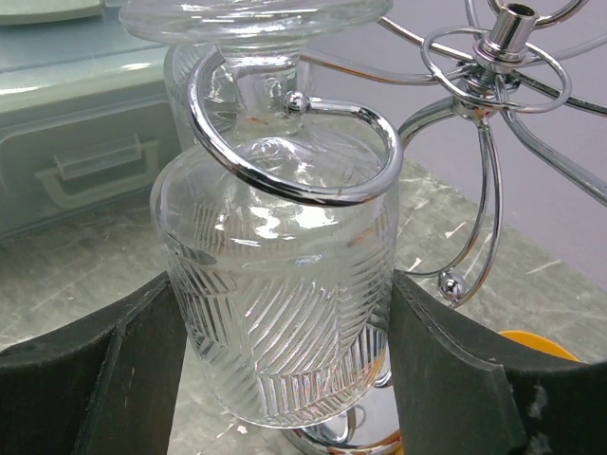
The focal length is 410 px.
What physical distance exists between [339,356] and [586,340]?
1.585 feet

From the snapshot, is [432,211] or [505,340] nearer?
[505,340]

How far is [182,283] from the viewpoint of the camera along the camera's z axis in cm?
11.0

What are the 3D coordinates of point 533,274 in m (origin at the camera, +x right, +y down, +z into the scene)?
(0.296, 0.060, 0.525)

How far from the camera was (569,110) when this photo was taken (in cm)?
47.3

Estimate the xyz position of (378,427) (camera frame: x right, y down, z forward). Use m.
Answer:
(0.068, 0.180, 0.369)

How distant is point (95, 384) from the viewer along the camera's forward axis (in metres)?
0.079

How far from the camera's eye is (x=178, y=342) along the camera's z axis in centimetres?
12.9

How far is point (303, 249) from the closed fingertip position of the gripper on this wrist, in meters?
0.054

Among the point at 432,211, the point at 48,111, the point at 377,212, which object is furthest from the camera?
the point at 432,211

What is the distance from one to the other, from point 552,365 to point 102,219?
0.506m

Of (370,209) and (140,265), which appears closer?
(370,209)

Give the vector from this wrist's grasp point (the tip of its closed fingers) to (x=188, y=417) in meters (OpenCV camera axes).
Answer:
(-0.095, 0.147, 0.207)

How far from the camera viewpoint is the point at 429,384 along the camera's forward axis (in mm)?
97

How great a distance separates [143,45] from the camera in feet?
1.363

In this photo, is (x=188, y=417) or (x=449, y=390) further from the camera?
(x=188, y=417)

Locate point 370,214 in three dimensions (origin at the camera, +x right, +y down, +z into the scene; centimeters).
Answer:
(1.6, -0.3, 10.1)

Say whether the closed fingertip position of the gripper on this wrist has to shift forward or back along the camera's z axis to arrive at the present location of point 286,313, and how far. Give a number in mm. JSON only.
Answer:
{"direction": "back", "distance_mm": 45}

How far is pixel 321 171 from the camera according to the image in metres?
0.100

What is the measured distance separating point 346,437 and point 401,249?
24.0 cm

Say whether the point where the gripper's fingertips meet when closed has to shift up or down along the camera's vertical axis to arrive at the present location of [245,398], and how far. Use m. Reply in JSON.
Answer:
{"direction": "down", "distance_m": 0.032}

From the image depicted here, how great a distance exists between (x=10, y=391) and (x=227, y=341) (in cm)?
5.9

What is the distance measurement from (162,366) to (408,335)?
69 millimetres

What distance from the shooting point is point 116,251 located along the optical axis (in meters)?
0.460

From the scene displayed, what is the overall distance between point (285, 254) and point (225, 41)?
0.049m

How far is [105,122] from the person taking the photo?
0.391 meters

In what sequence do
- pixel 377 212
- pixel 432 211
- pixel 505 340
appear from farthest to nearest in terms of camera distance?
pixel 432 211 > pixel 377 212 > pixel 505 340
